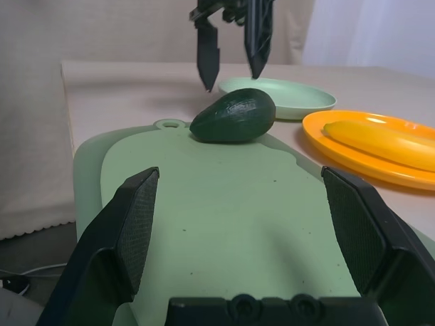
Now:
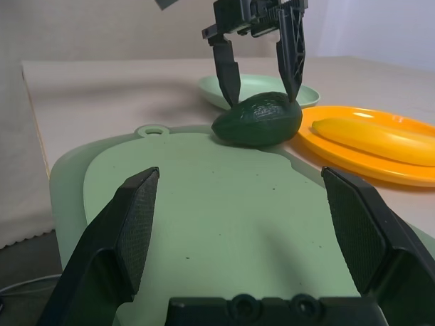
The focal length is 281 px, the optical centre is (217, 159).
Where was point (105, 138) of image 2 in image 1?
[125, 129]
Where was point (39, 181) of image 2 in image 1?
[68, 172]
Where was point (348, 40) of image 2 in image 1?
[378, 48]
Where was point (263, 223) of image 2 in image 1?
[260, 211]
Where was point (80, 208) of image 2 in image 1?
[96, 186]
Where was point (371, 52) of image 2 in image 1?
[401, 60]
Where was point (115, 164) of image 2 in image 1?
[132, 151]
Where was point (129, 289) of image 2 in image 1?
on the gripper
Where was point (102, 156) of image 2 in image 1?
[121, 145]
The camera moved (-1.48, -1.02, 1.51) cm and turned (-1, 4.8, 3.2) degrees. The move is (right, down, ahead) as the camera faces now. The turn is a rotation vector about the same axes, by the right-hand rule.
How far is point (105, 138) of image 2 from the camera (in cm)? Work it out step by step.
Match in image 1: (125, 129)
Lens distortion: small
With the camera's turn undone = (125, 129) rotated by (1, -4.8, -3.2) degrees = (96, 129)
Shift in x = 96 - 105 = -9 px, too small to triangulate
Estimated depth ≈ 27.4 cm
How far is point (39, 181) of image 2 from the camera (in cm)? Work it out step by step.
Match in image 1: (68, 172)
Lens distortion: small
With the camera's turn undone = (68, 172) rotated by (1, -4.8, -3.2) degrees = (37, 177)
Shift in y = 177 - 181 = -4 px, too small to triangulate
Estimated depth ≈ 91.7 cm
